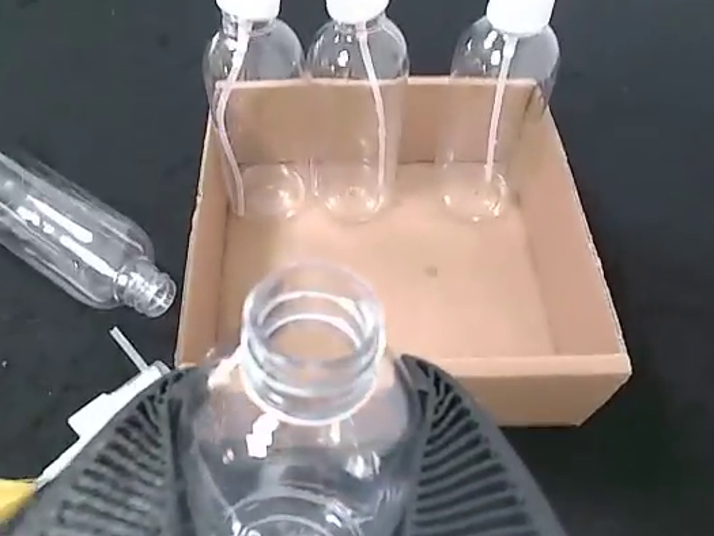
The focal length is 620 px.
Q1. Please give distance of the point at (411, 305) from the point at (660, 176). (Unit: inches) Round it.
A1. 5 inches

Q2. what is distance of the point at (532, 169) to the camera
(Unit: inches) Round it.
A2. 11 inches

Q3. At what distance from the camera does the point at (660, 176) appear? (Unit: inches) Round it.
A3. 12 inches

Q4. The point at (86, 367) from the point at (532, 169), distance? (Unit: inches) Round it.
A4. 8 inches

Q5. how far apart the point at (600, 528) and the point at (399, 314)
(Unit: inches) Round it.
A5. 4 inches

